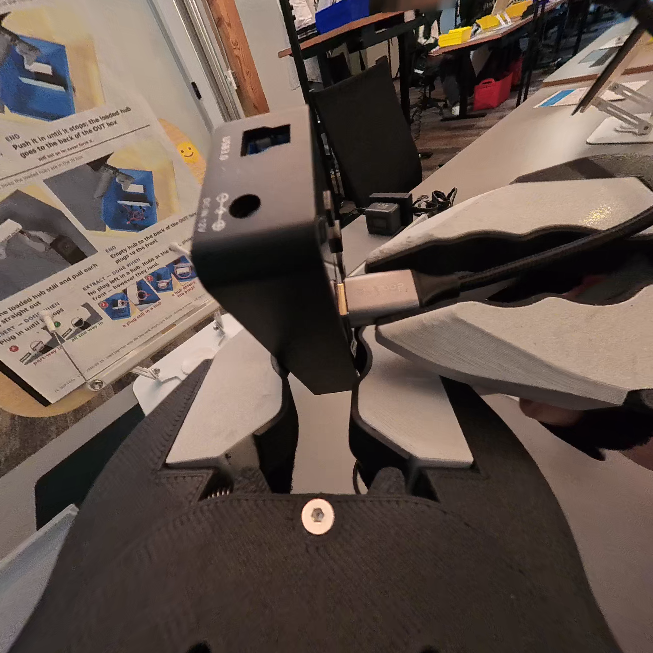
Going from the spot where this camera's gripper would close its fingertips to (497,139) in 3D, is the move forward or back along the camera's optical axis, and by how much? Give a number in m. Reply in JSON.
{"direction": "forward", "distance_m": 0.846}

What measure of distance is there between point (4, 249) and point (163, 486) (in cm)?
37.1

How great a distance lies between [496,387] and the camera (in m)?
0.07

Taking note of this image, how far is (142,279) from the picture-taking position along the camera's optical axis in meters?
0.34

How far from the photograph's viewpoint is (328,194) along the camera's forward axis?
0.225 feet

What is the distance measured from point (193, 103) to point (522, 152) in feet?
12.70

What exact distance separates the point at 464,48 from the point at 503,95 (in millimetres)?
768

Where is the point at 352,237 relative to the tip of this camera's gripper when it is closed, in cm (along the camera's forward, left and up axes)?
(55.3, -6.7, 21.8)

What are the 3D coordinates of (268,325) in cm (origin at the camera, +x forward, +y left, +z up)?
(6.7, 1.4, 0.0)

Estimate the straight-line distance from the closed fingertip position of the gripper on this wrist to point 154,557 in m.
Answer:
0.11

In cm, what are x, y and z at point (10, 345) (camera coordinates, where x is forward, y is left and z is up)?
(28.2, 32.6, -1.9)

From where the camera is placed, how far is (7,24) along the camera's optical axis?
0.25 m

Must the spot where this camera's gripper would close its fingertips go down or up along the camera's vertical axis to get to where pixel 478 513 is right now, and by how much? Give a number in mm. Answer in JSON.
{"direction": "down", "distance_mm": 46}

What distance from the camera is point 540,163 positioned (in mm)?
778

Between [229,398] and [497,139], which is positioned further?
[497,139]

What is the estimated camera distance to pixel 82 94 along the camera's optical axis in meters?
0.28

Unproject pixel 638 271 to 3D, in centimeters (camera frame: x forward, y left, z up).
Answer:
(8.7, -9.9, 1.7)

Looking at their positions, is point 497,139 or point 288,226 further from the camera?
point 497,139

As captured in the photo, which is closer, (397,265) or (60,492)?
(397,265)

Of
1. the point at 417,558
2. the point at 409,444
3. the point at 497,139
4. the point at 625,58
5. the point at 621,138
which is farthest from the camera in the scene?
the point at 497,139

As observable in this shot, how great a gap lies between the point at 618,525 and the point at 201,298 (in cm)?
48.7

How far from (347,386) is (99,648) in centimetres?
8.9

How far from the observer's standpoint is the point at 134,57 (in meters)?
2.78

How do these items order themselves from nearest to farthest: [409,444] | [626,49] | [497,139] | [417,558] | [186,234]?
[417,558] < [409,444] < [186,234] < [626,49] < [497,139]

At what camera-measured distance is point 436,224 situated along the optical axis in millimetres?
82

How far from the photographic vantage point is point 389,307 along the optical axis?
0.08 m

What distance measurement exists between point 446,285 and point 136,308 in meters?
0.37
